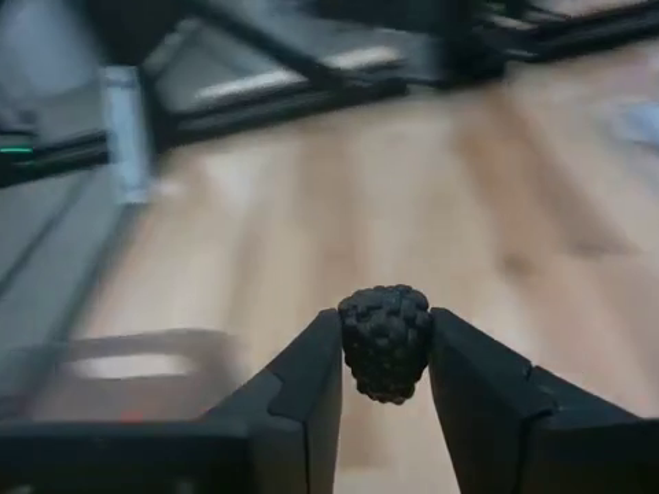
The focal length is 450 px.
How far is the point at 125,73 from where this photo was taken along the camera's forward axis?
487 mm

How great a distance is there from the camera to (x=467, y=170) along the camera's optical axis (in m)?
0.37

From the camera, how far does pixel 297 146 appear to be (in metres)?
0.48

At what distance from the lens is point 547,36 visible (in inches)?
19.18

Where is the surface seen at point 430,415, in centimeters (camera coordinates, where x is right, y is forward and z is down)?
(5.2, 22.8, 8.7)

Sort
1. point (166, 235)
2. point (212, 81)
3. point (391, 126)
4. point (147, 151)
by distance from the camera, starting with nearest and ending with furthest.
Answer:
point (166, 235) < point (391, 126) < point (147, 151) < point (212, 81)

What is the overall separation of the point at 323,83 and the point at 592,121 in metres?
0.28

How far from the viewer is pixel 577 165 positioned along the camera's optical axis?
34.1 cm

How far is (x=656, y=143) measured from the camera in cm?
33.3

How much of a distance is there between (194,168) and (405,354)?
1.477 ft

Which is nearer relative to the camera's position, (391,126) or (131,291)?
(131,291)

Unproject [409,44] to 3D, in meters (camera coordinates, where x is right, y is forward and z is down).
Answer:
(0.100, 0.553, -0.252)

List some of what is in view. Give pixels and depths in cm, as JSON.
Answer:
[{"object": "dark berry", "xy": [385, 342], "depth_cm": 9.7}]

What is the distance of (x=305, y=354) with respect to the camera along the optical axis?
3.13 inches

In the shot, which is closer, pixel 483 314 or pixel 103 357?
pixel 103 357

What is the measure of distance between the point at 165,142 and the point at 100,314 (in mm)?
258

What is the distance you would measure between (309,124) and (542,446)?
1.600 ft

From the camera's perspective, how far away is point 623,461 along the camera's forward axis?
0.04 m
